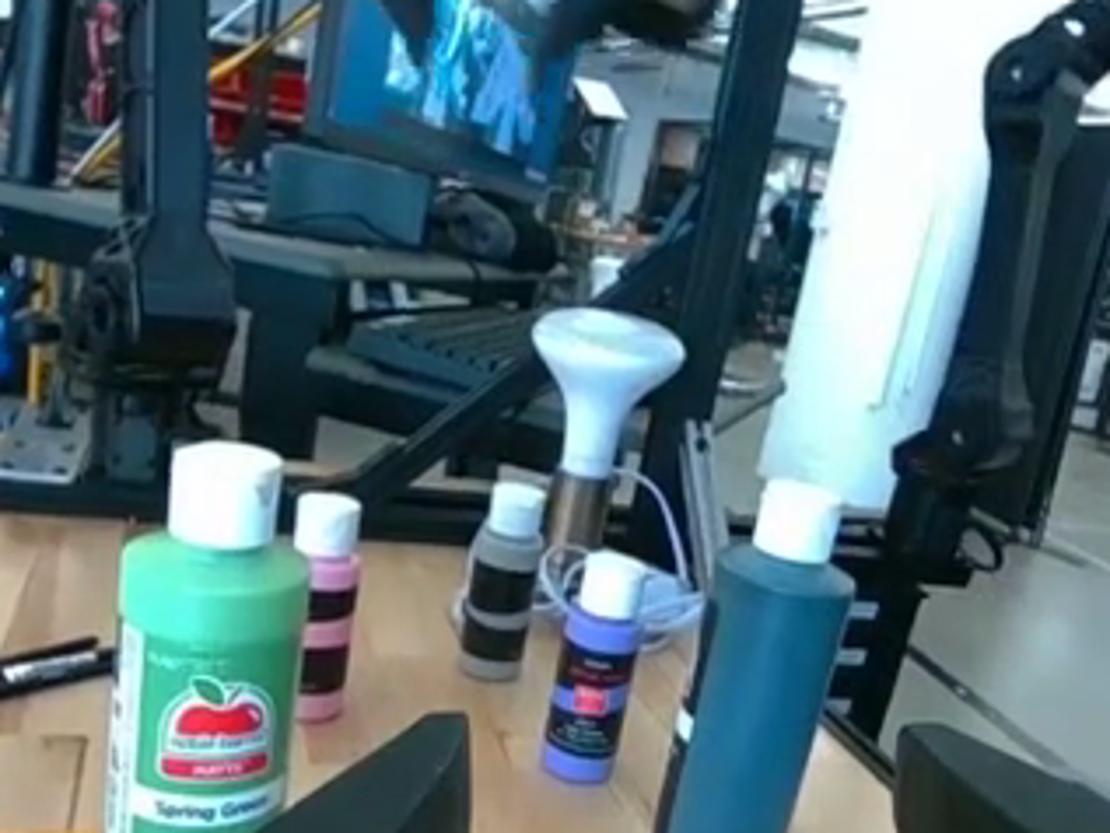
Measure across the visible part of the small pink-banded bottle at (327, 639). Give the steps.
Real span ≈ 10.3 cm
Edge pixels: (327, 495), (327, 719)
Span in the image = 719 − 495 = 224 px
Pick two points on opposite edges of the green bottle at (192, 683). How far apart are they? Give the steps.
Real span ≈ 4.6 cm
Edge pixels: (117, 678), (295, 691)
Span in the image = √((295 − 117)² + (691 − 678)²) = 178 px
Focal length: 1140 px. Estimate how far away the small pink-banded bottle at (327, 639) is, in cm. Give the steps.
Depth = focal length × real span ÷ span in the image = 1140 × 10.3 ÷ 224 = 52.4 cm
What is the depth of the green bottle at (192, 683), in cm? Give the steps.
Depth = focal length × real span ÷ span in the image = 1140 × 4.6 ÷ 178 = 29.5 cm
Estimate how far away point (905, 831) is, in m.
0.105
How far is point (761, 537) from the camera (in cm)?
38.4
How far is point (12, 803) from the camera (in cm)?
40.5
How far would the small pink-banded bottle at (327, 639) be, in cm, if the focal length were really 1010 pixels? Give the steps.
Depth = focal length × real span ÷ span in the image = 1010 × 10.3 ÷ 224 = 46.4 cm
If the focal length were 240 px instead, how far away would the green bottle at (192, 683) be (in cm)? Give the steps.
Depth = focal length × real span ÷ span in the image = 240 × 4.6 ÷ 178 = 6.2 cm
